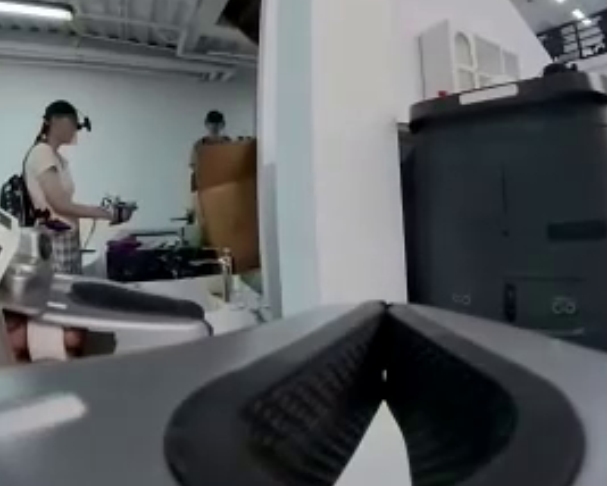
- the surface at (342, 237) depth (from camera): 29.2 in
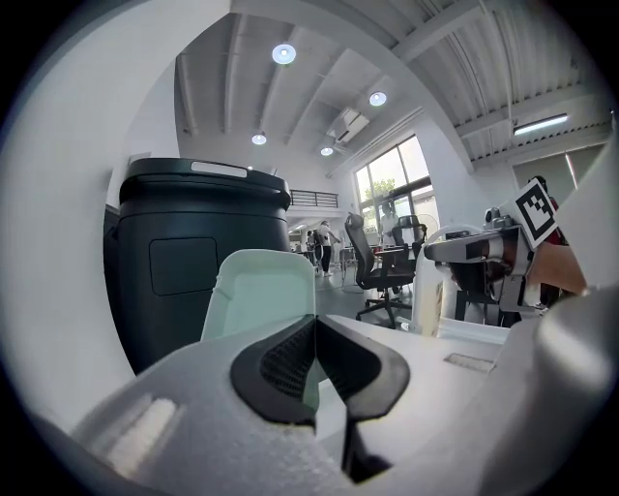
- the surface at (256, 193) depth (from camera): 15.0 in
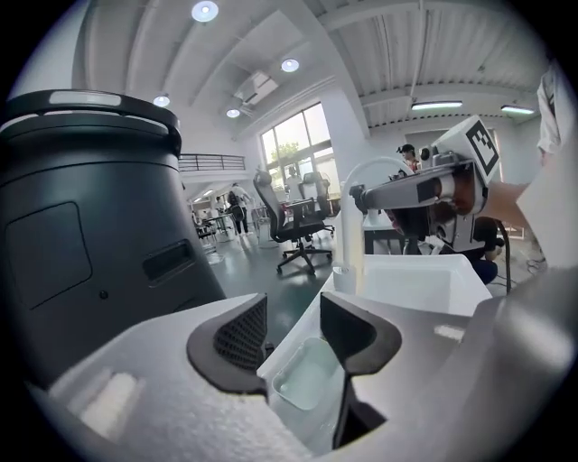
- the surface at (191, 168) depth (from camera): 172.3 in
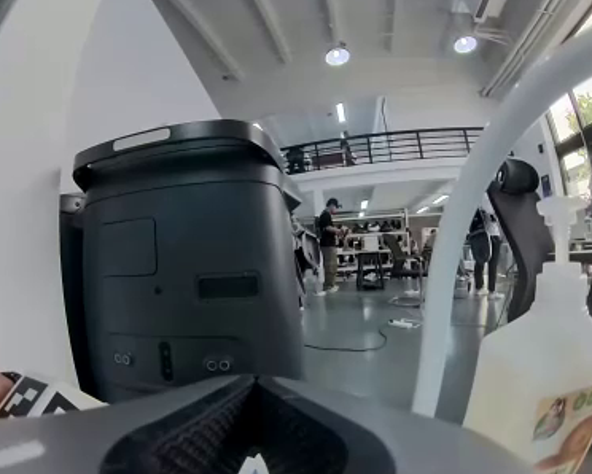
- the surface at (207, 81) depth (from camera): 201.1 in
